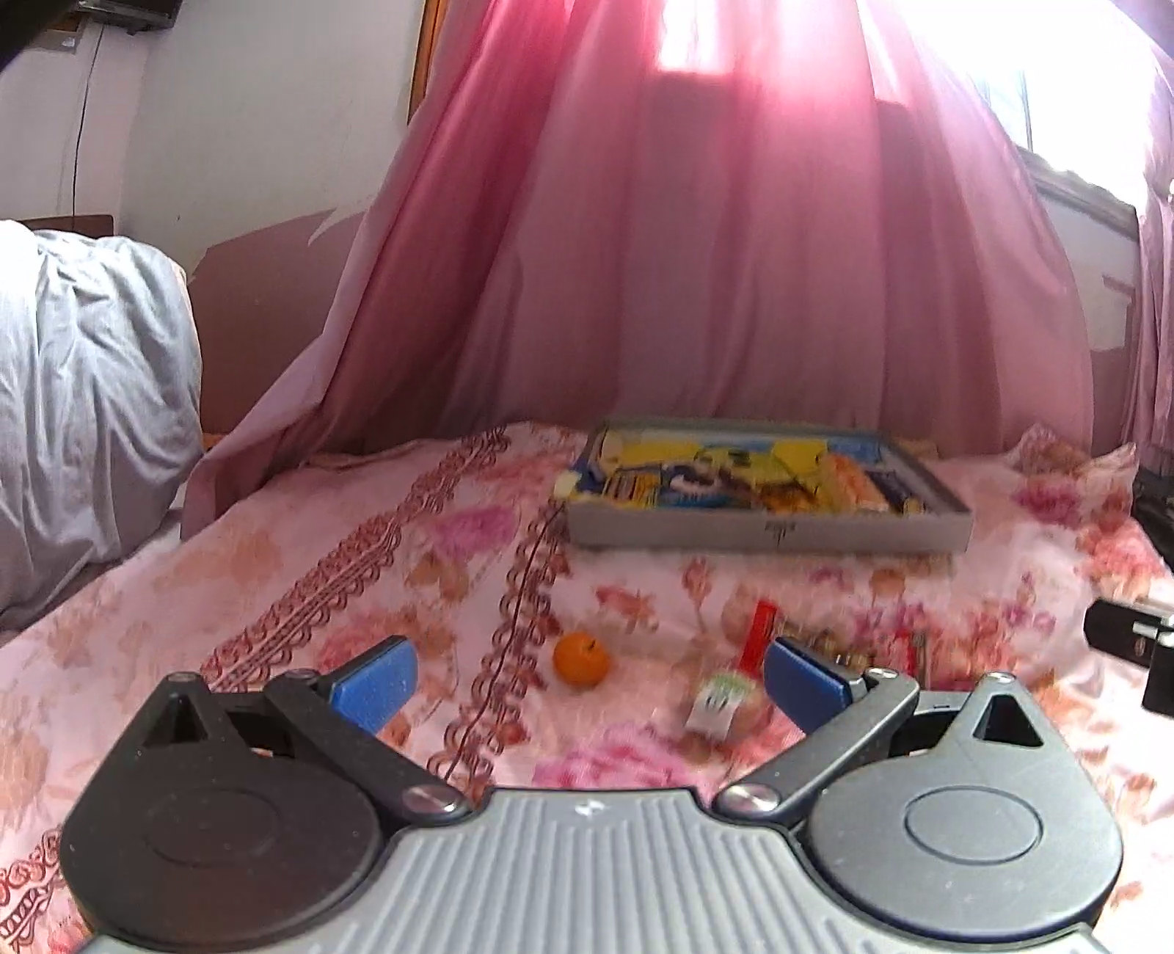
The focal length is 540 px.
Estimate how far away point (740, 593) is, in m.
0.394
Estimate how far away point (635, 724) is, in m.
0.326
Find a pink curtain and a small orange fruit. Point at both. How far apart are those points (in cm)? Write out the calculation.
Pink curtain: at (697, 257), depth ~ 69.3 cm
Small orange fruit: at (580, 660), depth ~ 35.6 cm
Gap in the image plane ~ 47.9 cm
Depth gap = 69.3 - 35.6 = 33.7 cm
Total distance = sqrt(gap in the image plane**2 + depth gap**2) = sqrt(47.9**2 + 33.7**2) = 58.6 cm
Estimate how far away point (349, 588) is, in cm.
42.1
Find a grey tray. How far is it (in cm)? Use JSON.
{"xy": [770, 532], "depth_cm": 41.3}
